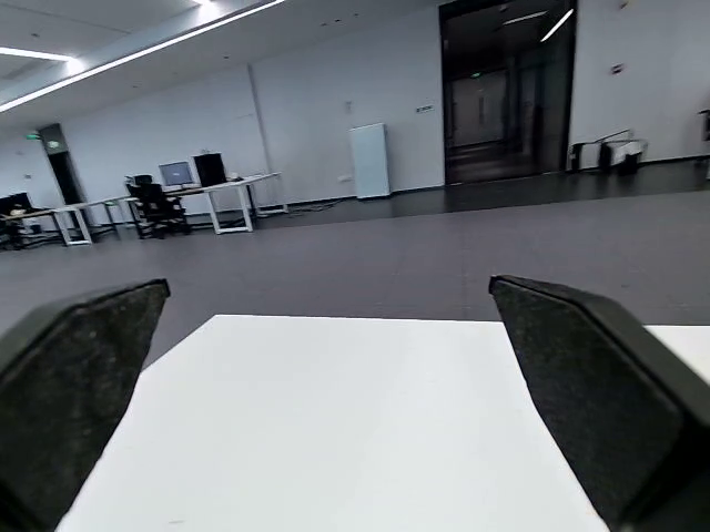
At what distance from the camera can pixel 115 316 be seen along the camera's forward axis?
0.07 m

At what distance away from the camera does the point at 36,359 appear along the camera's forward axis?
0.05 m

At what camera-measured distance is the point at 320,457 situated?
0.34m

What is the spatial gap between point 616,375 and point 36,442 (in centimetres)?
9.6

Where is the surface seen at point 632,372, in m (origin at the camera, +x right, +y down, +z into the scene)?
(0.045, 0.015, 0.053)

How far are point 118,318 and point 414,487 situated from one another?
0.976 feet

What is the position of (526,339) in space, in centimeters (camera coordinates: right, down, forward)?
(4.3, 1.5, 8.2)

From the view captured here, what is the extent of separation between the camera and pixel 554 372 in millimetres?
71

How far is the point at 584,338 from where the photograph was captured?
62mm

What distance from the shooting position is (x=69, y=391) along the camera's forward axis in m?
0.06

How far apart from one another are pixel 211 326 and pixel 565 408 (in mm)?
693

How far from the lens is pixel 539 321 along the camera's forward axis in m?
0.08

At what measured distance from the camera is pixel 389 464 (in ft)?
1.04

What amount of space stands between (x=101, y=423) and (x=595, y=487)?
9.8 centimetres

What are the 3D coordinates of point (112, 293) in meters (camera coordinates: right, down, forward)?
(-0.053, 0.003, 0.075)

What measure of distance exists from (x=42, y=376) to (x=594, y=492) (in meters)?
0.10

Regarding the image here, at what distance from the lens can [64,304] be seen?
6.5 cm
